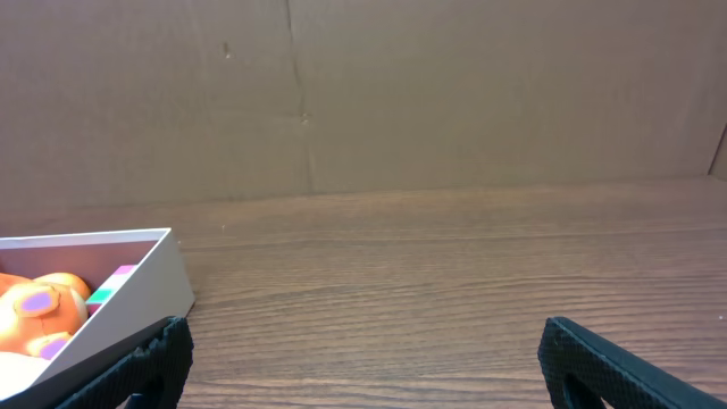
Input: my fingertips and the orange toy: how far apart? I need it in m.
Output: 0.315 m.
